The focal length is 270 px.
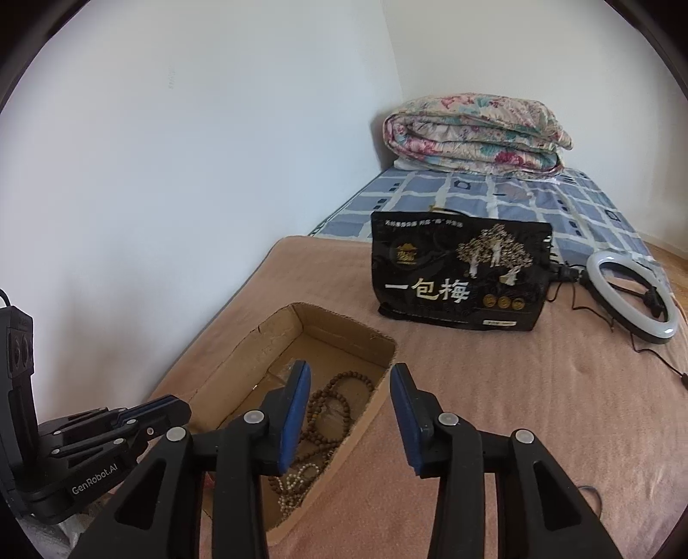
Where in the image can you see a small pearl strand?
(297, 477)

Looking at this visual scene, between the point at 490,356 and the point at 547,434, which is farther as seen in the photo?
the point at 490,356

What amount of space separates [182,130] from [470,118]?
0.88 m

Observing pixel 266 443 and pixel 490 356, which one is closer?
pixel 266 443

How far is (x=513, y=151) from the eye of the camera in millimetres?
720

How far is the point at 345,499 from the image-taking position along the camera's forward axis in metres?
0.21

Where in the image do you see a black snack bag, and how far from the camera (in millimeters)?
(460, 275), 313 millimeters

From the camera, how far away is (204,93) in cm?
31.8

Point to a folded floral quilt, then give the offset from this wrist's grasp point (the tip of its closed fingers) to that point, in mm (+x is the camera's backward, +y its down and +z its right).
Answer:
(473, 129), offset (-608, -652, 463)

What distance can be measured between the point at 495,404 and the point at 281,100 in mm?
708

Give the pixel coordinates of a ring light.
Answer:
(632, 297)

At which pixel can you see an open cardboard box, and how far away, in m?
(232, 366), 0.301 m

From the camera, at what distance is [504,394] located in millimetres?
253

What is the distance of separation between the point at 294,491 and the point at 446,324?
28.2 cm

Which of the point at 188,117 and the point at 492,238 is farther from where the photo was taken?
the point at 188,117

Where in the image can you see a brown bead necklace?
[336, 400]

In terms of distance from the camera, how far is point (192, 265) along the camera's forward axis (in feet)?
1.35

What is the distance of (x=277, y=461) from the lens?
0.214 feet

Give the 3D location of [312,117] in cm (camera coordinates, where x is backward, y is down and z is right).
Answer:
(-59.0, -48.9, -9.1)

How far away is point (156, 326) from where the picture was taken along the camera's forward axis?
0.36 m

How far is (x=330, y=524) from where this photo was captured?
188mm

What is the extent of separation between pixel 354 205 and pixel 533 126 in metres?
0.71

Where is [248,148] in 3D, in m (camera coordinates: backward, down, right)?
(-0.454, -0.308, -0.200)
